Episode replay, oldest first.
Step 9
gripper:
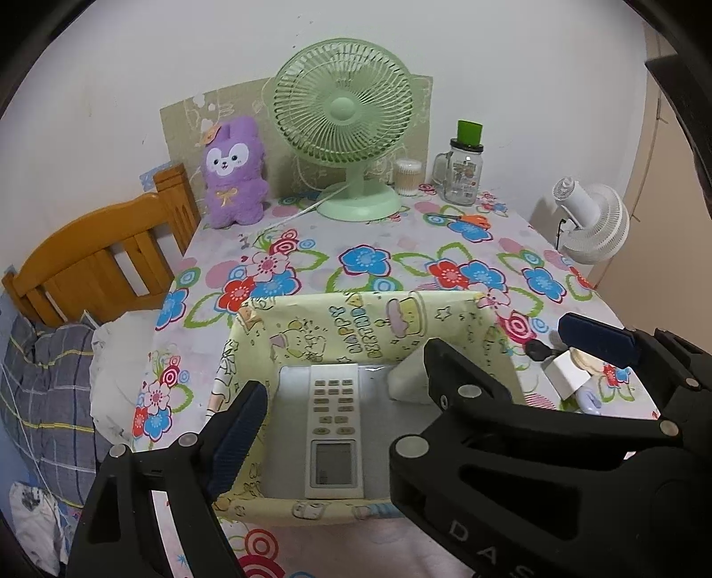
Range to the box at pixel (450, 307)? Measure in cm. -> About 21.2 cm.
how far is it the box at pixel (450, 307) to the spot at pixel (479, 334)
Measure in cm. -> About 3.2 cm.
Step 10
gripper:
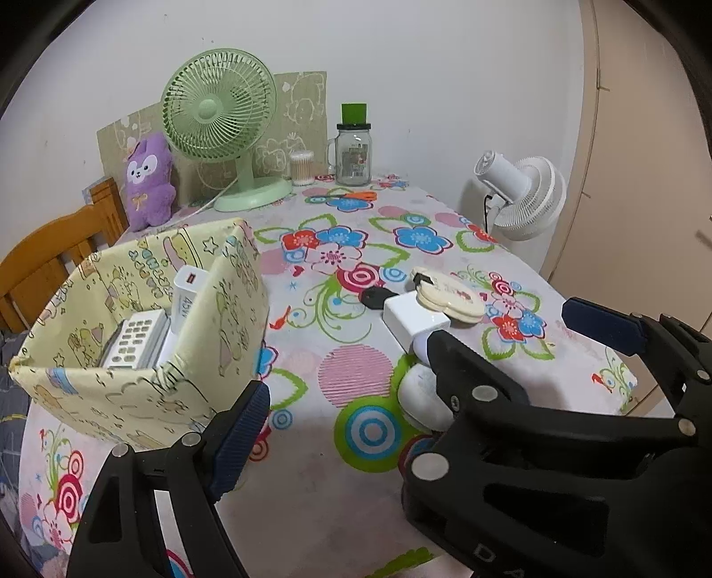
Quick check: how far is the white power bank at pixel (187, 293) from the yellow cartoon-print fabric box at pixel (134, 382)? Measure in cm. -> About 10.3 cm.
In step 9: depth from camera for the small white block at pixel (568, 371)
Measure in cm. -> About 22.9 cm.
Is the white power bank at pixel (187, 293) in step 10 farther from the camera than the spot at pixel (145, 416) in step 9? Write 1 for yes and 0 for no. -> 0
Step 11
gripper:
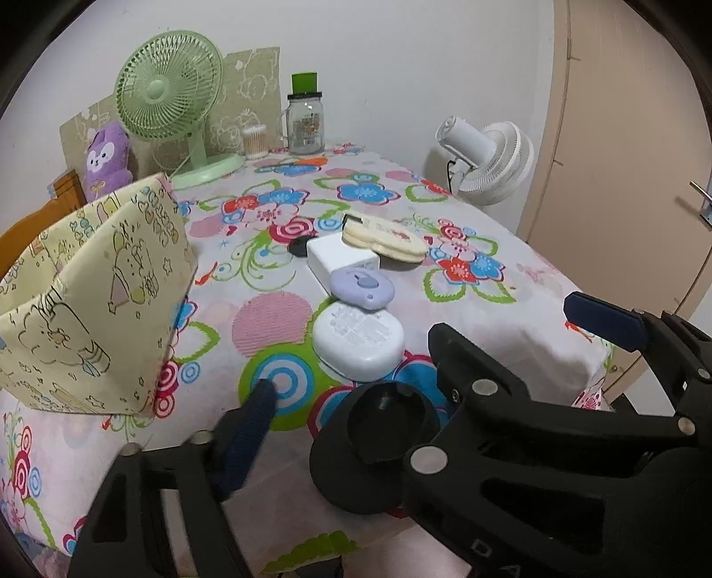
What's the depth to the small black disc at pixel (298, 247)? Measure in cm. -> About 23.4 cm.
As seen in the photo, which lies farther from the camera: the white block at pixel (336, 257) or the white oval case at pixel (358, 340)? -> The white block.
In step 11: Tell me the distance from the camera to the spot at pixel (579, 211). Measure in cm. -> About 77.9 cm.
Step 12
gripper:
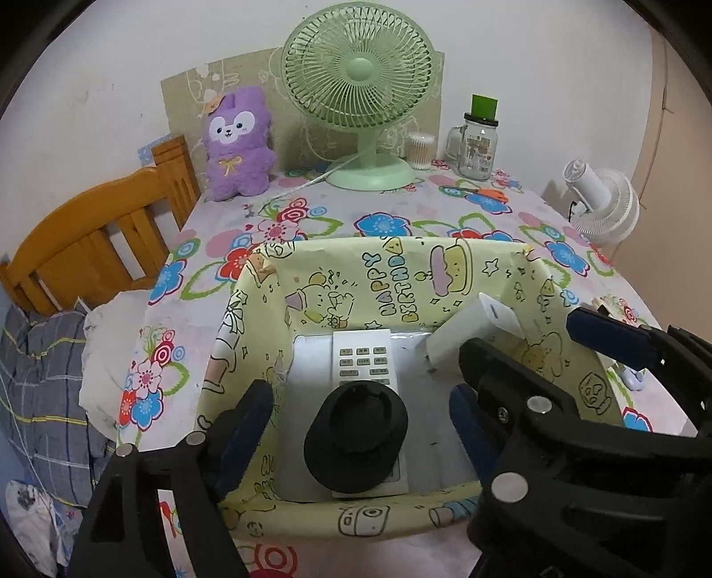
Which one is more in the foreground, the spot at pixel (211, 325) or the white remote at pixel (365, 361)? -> The white remote at pixel (365, 361).
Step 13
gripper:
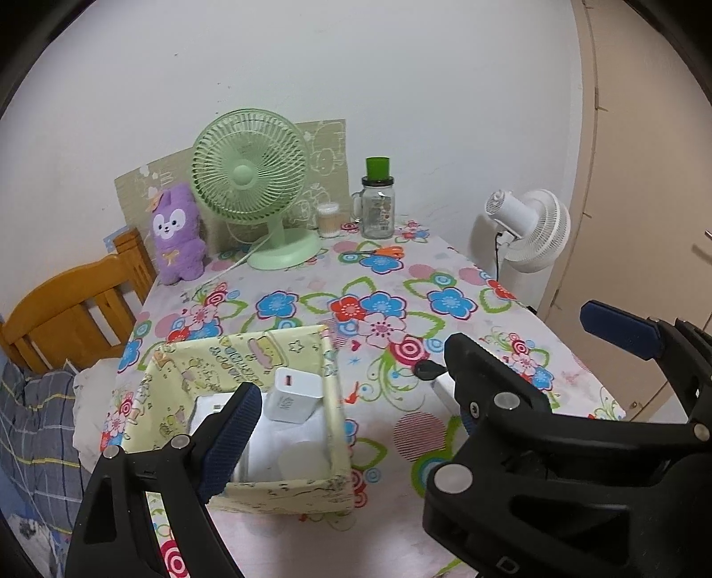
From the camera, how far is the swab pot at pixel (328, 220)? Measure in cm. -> About 62.2 cm.
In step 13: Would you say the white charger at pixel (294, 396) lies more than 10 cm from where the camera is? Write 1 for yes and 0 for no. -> 1
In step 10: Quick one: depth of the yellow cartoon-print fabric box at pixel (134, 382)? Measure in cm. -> About 8.3 cm.
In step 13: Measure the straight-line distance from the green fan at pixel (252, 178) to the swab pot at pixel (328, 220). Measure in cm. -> About 26.2 cm.
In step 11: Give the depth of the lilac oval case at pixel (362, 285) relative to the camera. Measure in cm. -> About 15.5 cm.
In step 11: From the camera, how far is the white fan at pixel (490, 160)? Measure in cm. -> About 60.6 cm.
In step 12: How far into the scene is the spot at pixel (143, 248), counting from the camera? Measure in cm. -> About 51.2 cm.
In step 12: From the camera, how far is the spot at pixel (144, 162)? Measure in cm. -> About 39.0 cm.
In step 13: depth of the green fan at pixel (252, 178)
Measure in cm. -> About 38.0 cm.
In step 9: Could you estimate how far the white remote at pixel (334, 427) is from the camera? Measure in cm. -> About 20.3 cm.
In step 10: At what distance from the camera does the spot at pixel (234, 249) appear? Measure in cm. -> About 16.8 cm.
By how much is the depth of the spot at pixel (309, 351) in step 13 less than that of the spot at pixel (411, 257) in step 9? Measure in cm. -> 13.3 cm.
